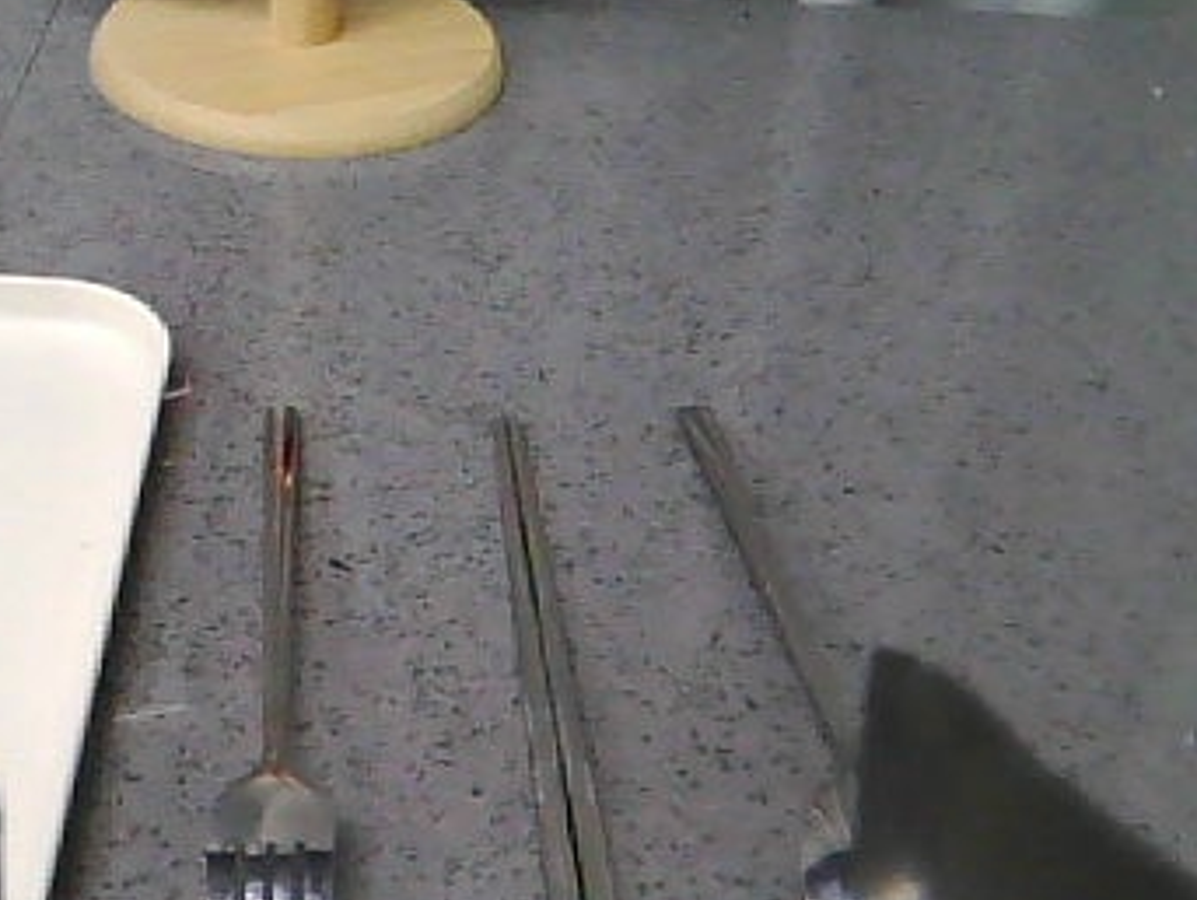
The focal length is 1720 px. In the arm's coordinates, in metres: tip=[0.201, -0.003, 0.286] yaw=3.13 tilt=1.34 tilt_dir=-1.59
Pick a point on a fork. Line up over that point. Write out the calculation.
Fork: pixel (271, 817)
Spot straight below the gripper: below the image
Error right in the image: about -0.030 m
Error up in the image: about 0.153 m
Image right, in the arm's axes = (cos(yaw), sin(yaw)) = (cos(3.13), sin(3.13)) = (-1.000, 0.012)
Image up, in the arm's axes = (-sin(yaw), cos(yaw)) = (-0.012, -1.000)
Move = error right * image right + error up * image up = -0.030 * (-1.000, 0.012) + 0.153 * (-0.012, -1.000) = (0.028, -0.153) m
Target = tip + move = (0.201, -0.003) + (0.028, -0.153) = (0.229, -0.156) m
Distance to move = sqrt(0.028^2 + (-0.153)^2) = 0.156 m
Lined up already (within 0.02 m)? 0.156 >= 0.02, so no
